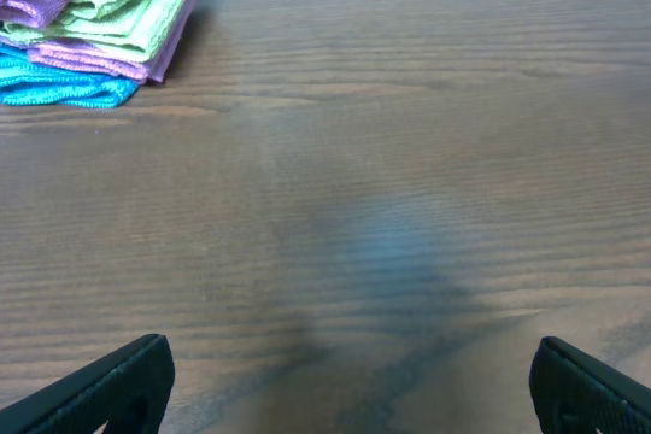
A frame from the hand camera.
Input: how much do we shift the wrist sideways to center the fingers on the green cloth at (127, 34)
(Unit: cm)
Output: 14.6 centimeters to the left
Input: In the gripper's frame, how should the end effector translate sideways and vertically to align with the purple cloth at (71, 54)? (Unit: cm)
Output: 18.4 centimeters to the left, 5.7 centimeters up
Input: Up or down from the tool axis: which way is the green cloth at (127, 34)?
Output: up
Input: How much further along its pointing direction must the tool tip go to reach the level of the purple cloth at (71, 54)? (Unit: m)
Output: roughly 0.208 meters
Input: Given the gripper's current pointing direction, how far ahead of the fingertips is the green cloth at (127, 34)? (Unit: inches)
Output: roughly 8.3 inches
